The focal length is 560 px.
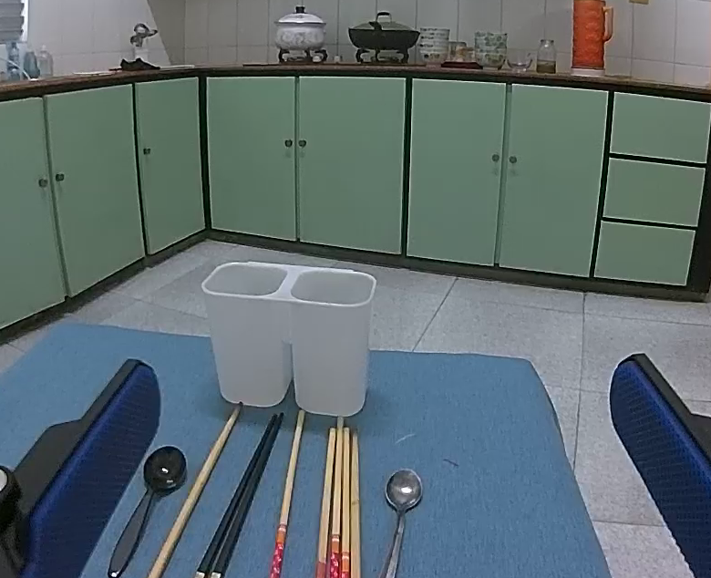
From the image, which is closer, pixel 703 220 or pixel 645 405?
pixel 645 405

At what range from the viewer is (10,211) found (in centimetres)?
149.6

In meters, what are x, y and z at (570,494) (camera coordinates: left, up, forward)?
(-0.171, -0.174, 0.415)

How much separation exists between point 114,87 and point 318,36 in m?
0.949

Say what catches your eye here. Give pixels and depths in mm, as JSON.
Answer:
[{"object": "metal spoon", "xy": [396, 538], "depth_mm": 381}, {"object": "plain wooden chopstick", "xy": [191, 501], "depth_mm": 405}, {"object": "red-tipped chopstick", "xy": [285, 515], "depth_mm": 398}, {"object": "white two-compartment holder", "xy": [290, 342], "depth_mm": 498}]

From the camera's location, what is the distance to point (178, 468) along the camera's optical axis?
0.429 meters

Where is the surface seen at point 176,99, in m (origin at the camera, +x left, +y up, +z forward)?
(0.760, 0.767, 2.158)

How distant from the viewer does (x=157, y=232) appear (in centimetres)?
221.2

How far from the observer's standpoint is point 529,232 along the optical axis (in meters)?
2.006

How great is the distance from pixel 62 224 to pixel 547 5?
2.157 m

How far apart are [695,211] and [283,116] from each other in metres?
1.657

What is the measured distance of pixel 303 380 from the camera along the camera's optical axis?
511 mm

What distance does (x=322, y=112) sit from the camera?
2134 mm

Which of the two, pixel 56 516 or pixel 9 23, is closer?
pixel 56 516

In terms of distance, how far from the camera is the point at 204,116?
2.351 m

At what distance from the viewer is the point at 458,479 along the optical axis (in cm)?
44.2

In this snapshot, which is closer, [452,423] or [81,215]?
[452,423]

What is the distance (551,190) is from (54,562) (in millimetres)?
2024
